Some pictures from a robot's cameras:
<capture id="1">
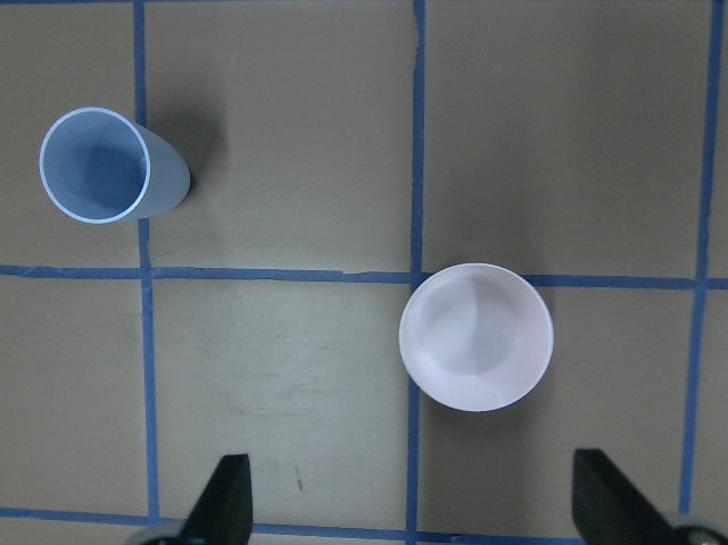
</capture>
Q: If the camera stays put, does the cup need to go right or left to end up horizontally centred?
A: right
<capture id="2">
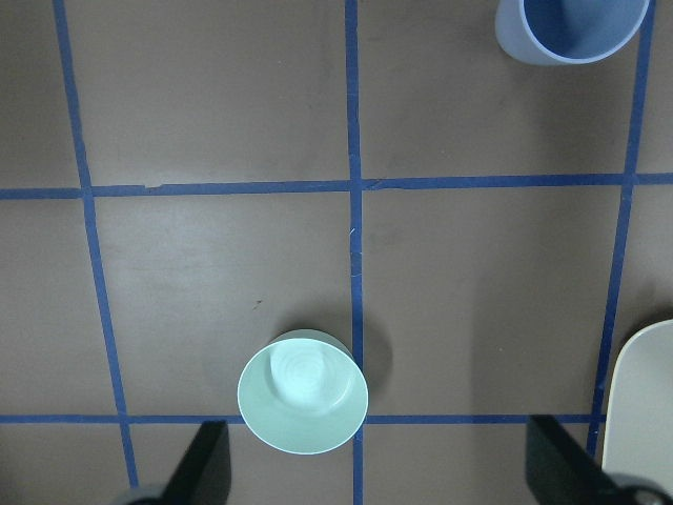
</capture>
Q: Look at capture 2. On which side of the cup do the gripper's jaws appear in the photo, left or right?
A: left
